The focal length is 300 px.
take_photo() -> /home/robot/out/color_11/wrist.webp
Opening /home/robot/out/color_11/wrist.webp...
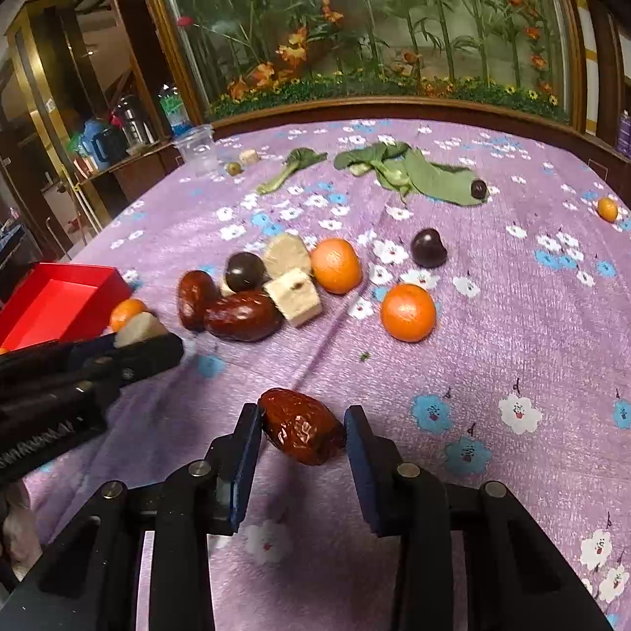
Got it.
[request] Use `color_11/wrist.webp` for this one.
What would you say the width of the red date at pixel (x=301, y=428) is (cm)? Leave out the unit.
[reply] 2.6
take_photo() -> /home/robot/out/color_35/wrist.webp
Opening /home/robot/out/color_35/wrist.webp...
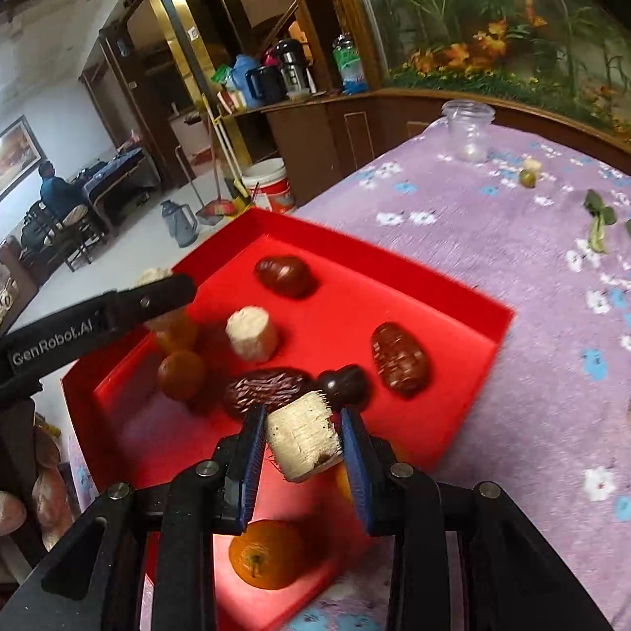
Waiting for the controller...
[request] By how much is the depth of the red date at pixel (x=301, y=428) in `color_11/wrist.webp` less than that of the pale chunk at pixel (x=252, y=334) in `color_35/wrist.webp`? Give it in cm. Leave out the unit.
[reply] 5.9
